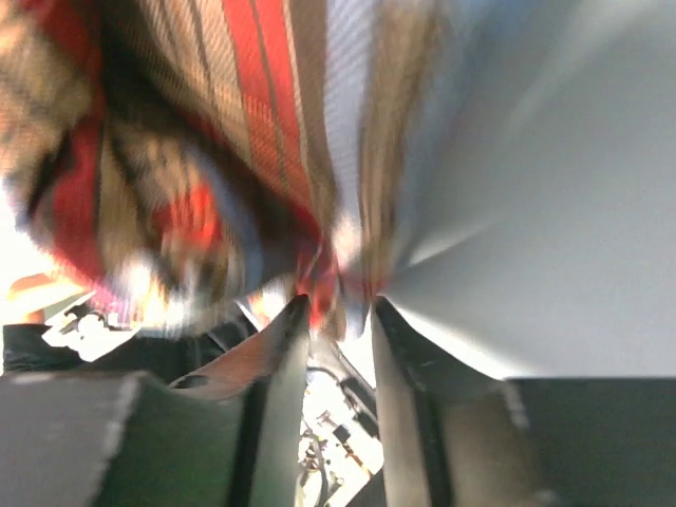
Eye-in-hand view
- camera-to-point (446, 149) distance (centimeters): 8.4
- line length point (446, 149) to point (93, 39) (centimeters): 8.3
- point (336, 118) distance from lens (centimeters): 9.0
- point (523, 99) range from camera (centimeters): 6.5
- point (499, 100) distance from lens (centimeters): 6.8
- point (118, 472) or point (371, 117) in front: point (118, 472)
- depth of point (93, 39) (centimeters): 9.4
